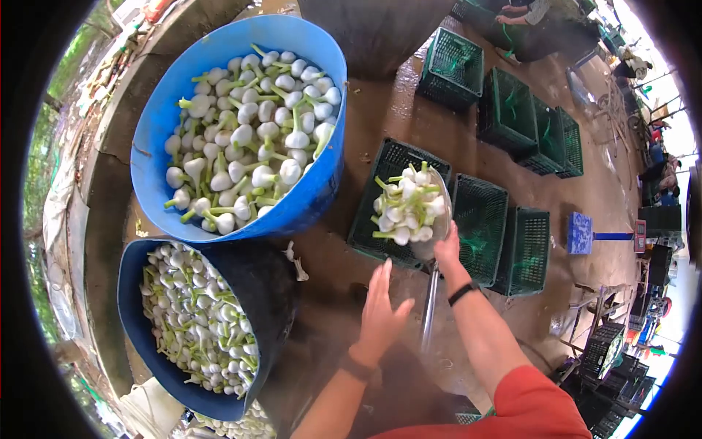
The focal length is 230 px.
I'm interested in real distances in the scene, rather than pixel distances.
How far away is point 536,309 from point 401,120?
1613 millimetres

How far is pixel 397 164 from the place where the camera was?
0.884 metres

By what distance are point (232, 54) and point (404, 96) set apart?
0.923 metres

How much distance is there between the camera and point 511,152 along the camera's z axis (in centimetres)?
112.4

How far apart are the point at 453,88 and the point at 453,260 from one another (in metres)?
0.899

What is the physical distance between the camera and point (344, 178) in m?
1.058

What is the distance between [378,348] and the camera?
30.3 cm

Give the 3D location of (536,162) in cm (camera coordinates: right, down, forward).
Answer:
(107.6, -33.4, 106.6)

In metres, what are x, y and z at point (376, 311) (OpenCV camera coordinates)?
(0.021, 0.156, 0.346)

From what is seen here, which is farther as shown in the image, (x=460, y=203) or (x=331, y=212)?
(x=331, y=212)

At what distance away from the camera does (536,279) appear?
3.166ft

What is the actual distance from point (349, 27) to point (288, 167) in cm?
58.1

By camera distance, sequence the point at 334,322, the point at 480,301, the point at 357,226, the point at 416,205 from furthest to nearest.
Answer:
the point at 334,322 > the point at 357,226 > the point at 416,205 > the point at 480,301

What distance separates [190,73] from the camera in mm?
399

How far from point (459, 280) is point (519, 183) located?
118.3 centimetres

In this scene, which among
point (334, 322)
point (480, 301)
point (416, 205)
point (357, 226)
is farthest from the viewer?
point (334, 322)

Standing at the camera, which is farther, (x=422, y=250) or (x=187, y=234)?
(x=422, y=250)

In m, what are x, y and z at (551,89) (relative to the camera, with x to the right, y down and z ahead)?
(1.775, -1.198, 1.291)

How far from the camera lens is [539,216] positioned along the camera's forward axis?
3.059ft

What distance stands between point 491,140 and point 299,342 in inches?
59.94

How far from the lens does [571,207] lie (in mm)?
1268

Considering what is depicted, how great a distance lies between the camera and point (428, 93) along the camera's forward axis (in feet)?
3.459
